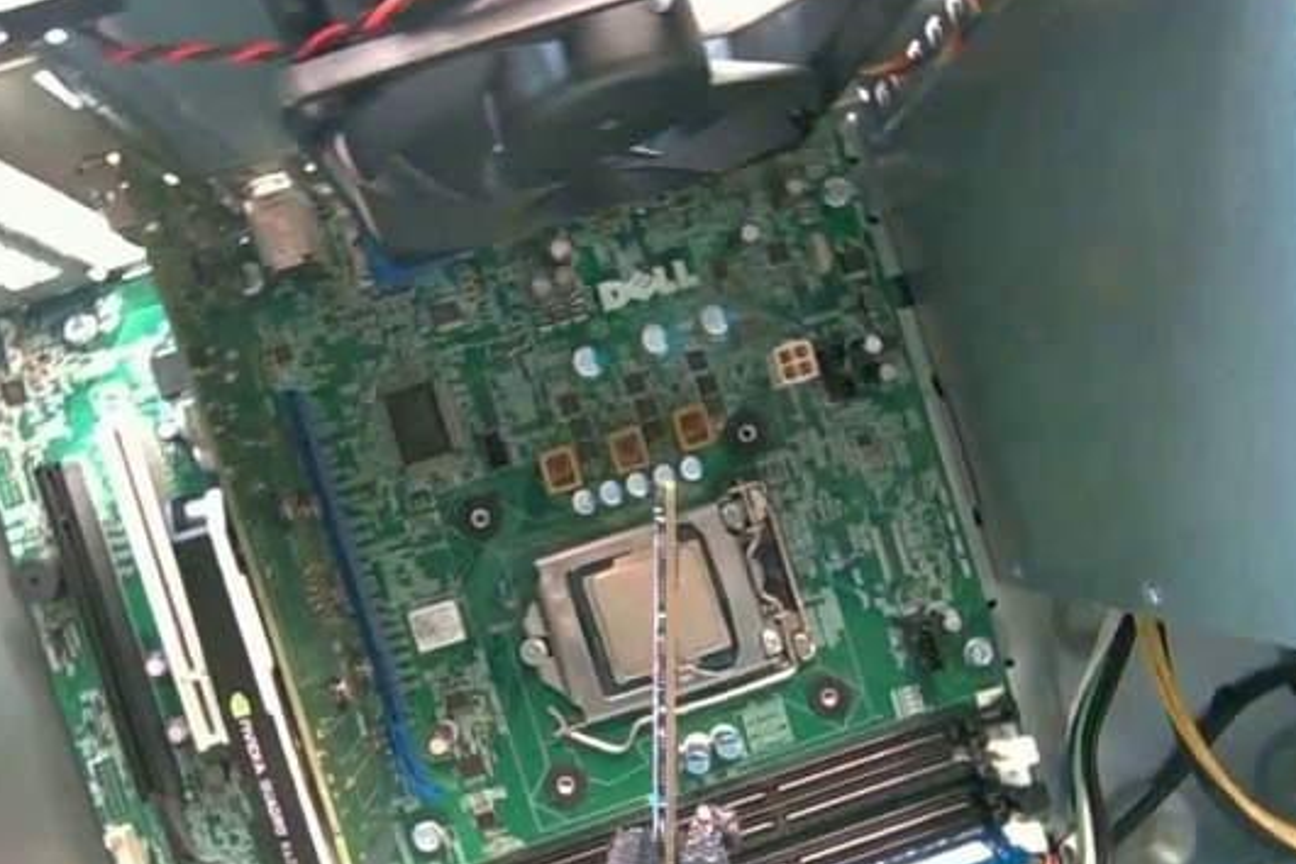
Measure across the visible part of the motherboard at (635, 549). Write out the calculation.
Actual span ≈ 24.7 cm
Edge pixels: (40, 624), (957, 509)
Span in pixels = √((957 - 40)² + (624 - 509)²) = 924 px
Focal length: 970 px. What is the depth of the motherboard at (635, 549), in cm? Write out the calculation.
Distance from the camera = focal length · actual span / span in pixels = 970 · 24.7 / 924 = 25.9 cm
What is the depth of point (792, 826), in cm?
25.8
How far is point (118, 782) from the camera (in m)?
0.25
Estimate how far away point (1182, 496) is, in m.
0.18
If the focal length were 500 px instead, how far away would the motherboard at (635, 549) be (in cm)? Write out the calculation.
Distance from the camera = focal length · actual span / span in pixels = 500 · 24.7 / 924 = 13.4 cm
